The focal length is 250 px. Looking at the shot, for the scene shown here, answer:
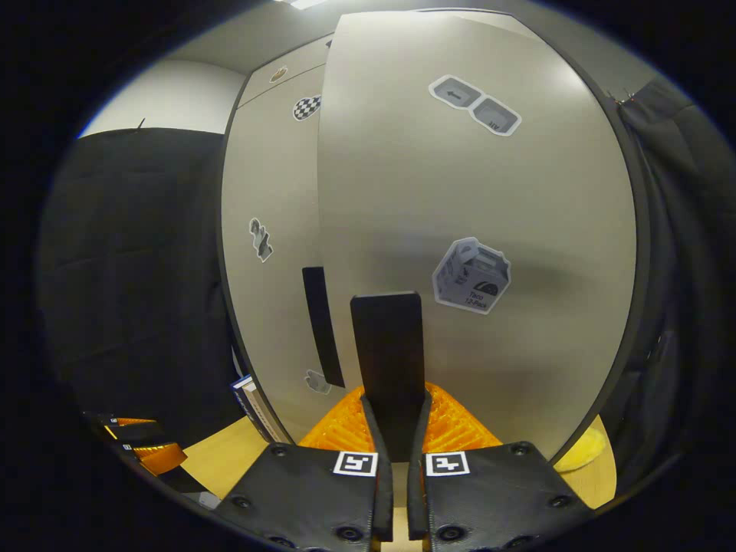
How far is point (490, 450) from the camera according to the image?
0.053 metres

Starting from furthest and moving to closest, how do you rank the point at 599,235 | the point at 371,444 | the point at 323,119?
the point at 323,119 > the point at 599,235 > the point at 371,444

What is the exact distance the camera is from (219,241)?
1.375ft

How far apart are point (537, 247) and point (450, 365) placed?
0.317 ft

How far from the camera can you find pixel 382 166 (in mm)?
128

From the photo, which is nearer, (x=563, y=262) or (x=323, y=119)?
(x=563, y=262)

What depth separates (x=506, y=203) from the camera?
113 mm

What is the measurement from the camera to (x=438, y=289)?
132mm

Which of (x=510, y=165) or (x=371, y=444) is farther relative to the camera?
(x=510, y=165)

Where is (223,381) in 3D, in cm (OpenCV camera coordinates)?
(-78.8, 61.0, 102.2)

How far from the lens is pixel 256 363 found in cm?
47.0

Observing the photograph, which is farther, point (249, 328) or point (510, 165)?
point (249, 328)

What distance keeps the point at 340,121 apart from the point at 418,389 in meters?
0.183

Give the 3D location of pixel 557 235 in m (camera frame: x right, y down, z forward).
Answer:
(0.106, -0.027, 0.107)

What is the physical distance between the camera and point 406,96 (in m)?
0.114

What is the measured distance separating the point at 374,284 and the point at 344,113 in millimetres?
129

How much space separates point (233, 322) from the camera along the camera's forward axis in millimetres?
463

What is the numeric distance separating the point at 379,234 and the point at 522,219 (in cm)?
8.2

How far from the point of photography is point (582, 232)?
10.0 cm

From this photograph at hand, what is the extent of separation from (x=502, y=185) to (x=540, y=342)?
11.1 cm

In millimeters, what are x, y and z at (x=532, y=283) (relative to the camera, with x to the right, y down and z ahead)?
(93, 4, 117)

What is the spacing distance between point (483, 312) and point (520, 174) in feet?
0.308

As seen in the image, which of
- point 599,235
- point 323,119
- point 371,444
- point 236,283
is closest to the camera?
point 371,444
